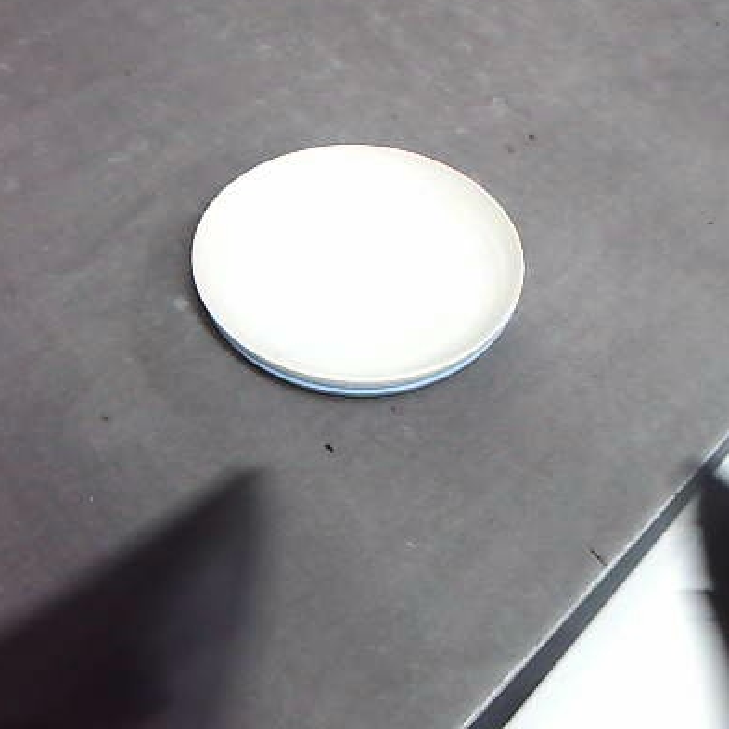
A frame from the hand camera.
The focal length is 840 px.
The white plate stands 2.1 cm high.
